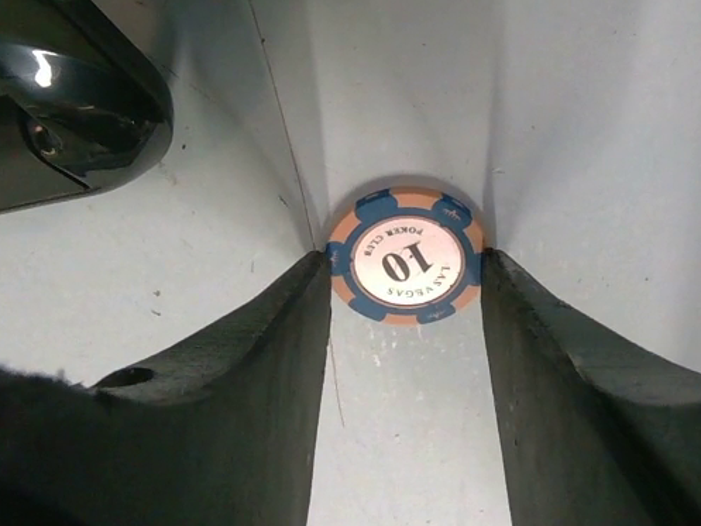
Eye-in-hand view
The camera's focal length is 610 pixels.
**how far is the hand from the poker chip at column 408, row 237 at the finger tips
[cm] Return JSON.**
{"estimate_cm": 0.9}

